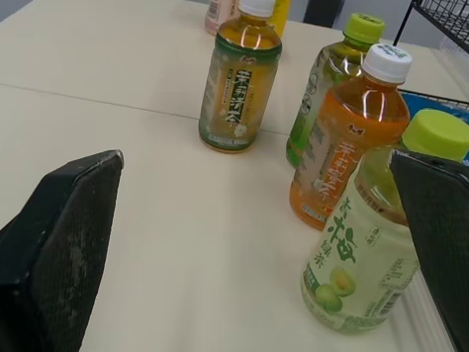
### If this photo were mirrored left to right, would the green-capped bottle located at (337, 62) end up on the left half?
yes

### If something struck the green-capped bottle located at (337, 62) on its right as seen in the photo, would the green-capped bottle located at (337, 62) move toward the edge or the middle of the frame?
the middle

